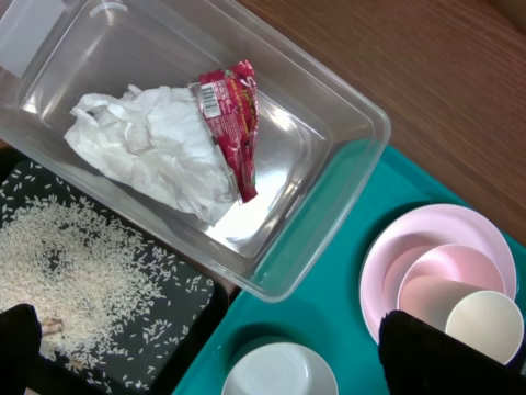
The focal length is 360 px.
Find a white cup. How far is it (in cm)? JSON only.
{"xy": [467, 311], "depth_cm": 31.7}
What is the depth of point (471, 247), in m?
0.370
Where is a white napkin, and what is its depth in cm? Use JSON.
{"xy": [138, 135], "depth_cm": 33.9}
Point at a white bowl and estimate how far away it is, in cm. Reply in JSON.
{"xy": [282, 369], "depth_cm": 39.6}
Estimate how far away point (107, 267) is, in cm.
37.6
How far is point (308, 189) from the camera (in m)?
0.387
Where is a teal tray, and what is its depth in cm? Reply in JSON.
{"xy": [316, 318], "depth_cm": 40.2}
